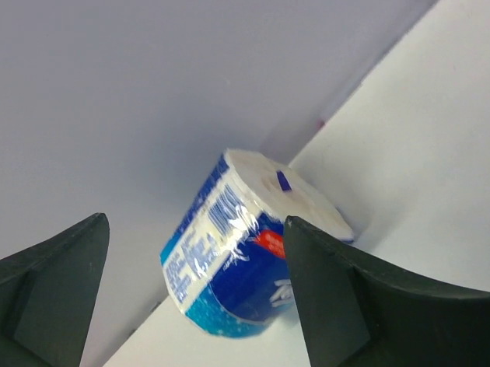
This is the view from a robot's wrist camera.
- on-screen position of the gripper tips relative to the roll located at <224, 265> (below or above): above
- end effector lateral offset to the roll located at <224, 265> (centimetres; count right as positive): +2
